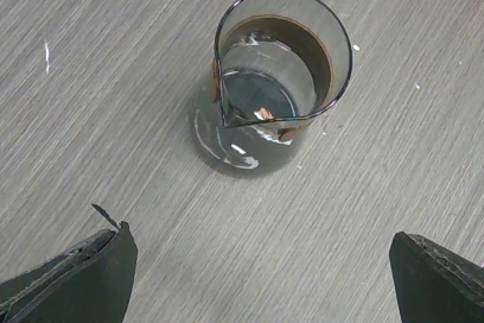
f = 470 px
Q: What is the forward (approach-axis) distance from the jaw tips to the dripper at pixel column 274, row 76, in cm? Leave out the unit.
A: 21.5
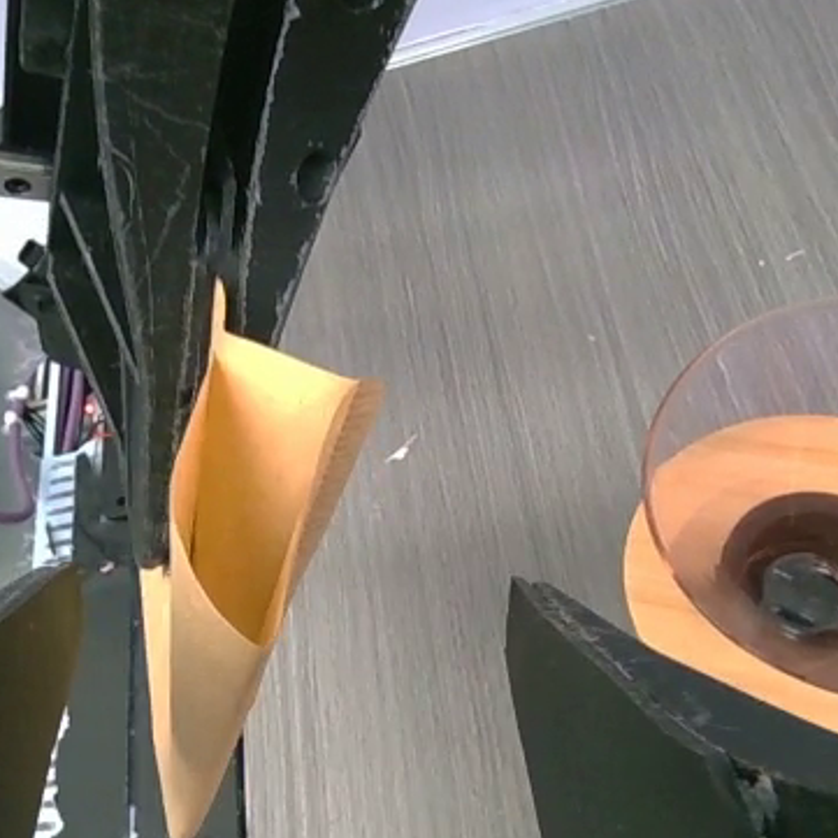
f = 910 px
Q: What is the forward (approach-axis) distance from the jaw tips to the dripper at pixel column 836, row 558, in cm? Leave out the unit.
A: 9.5
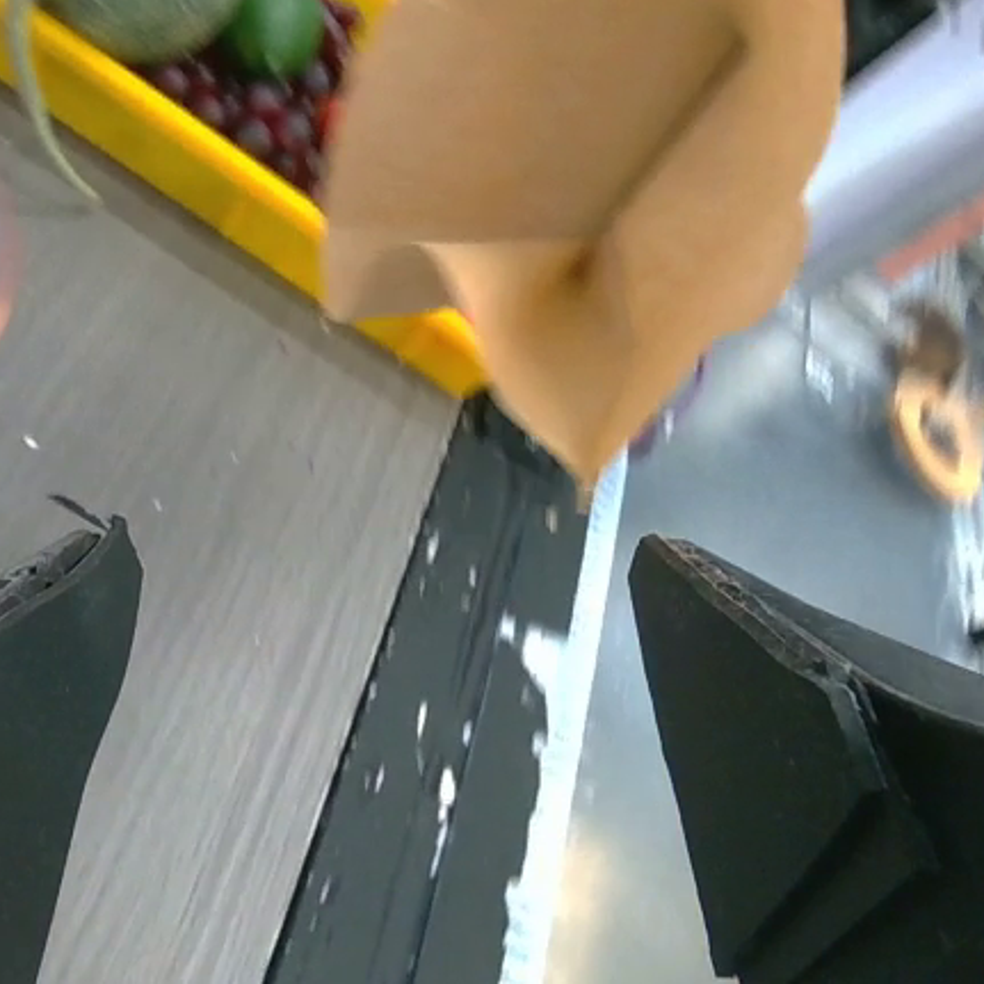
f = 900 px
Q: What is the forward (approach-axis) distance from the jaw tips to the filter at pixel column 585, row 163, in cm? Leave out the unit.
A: 6.8
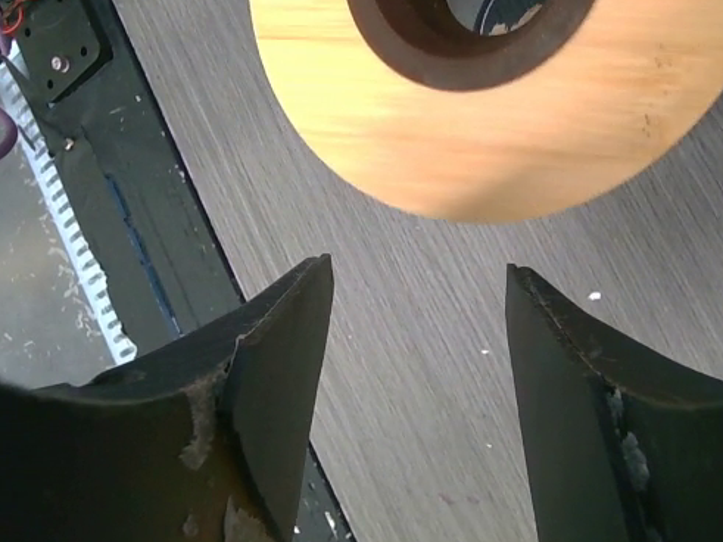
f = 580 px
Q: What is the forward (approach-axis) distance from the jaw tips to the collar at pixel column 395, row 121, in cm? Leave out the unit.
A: 1.9
